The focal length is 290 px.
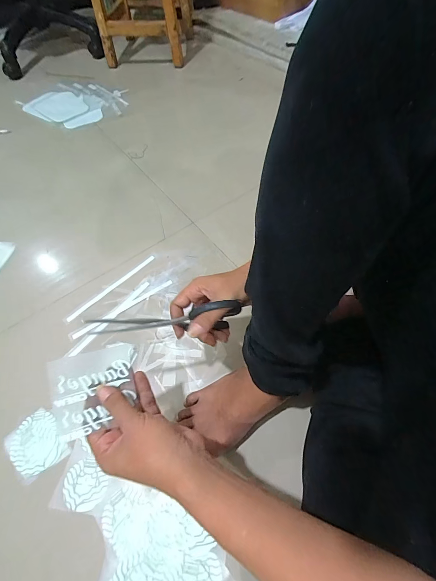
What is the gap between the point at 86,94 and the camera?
39.95 inches

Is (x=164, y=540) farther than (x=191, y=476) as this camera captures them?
Yes

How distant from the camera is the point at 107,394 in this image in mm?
332

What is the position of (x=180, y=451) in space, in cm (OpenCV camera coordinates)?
(-3.6, 15.8, 28.3)

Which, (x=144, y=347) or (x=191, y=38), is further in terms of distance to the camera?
(x=191, y=38)

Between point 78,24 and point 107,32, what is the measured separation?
0.530 ft

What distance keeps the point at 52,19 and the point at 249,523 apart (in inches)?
63.76

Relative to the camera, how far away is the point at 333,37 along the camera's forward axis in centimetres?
18.0

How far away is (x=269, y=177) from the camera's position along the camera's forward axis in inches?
10.21

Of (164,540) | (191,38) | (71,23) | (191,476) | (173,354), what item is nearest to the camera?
(191,476)

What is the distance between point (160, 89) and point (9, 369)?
39.84 inches

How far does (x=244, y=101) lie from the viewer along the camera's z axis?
948 millimetres

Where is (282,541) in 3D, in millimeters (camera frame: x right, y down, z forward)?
(54, 210, 242)

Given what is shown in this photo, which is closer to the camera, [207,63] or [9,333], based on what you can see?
[9,333]

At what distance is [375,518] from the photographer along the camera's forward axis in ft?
1.06

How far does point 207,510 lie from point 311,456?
189 mm

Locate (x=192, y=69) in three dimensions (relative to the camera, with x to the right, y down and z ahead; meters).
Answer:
(-0.098, -0.849, 1.111)

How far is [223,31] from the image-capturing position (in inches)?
46.15

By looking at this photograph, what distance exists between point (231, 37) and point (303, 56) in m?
1.31

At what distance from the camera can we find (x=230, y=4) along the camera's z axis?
120.1 cm

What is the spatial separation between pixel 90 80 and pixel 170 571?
1.41 m

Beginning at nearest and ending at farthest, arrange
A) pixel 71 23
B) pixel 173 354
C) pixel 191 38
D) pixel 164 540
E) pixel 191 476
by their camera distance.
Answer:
pixel 191 476
pixel 164 540
pixel 173 354
pixel 71 23
pixel 191 38

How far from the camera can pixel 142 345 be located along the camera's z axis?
551 millimetres
